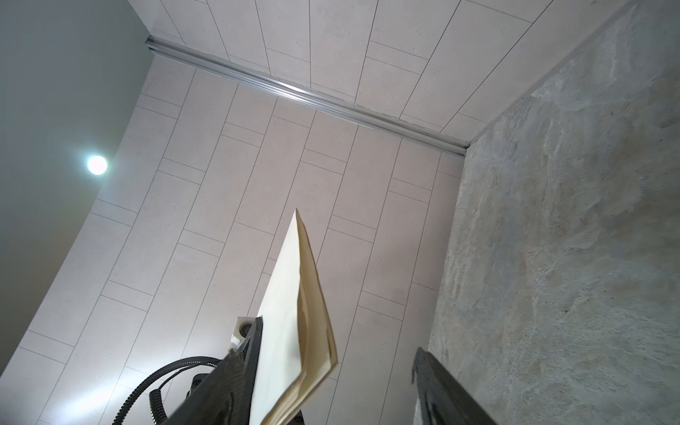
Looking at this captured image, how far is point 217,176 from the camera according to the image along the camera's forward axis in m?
0.678

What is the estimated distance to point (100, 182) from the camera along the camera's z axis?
26.31 inches

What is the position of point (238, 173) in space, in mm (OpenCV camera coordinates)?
(-254, -147, 680)

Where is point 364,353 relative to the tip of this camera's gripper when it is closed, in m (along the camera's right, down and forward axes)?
(0.094, 0.242, 0.504)

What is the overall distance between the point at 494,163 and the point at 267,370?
22.02 inches

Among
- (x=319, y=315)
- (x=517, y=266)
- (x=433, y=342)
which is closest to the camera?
(x=319, y=315)

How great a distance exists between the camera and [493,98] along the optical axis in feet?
1.725

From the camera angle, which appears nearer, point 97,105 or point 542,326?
point 542,326

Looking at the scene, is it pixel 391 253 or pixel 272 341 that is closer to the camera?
pixel 272 341

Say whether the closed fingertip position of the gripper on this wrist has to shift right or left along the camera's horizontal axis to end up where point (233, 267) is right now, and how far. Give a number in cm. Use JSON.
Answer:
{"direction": "left", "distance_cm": 24.9}

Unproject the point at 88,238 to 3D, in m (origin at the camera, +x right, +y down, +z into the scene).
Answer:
(-0.645, 0.021, 0.645)

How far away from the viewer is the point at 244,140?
27.37 inches

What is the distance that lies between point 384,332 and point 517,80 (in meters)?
0.588

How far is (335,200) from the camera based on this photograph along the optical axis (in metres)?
0.668

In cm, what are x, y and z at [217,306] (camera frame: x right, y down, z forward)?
(-28.4, 18.6, 61.8)

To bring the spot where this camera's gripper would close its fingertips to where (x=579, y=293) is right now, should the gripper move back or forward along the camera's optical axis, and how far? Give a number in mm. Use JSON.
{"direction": "forward", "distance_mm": 172}

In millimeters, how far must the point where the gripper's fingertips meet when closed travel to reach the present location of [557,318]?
334

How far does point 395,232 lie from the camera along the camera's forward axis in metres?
0.655

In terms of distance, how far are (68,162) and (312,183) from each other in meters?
0.593

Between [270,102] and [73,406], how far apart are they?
885 millimetres

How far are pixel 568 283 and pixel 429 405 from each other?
323 millimetres

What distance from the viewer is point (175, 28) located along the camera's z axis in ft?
2.103

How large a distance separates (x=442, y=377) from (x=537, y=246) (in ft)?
1.216

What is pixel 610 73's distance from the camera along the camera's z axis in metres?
0.312

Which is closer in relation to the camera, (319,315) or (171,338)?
(319,315)

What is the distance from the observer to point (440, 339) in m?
0.501

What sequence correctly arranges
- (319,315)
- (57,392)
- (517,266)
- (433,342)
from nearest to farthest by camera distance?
(319,315)
(517,266)
(433,342)
(57,392)
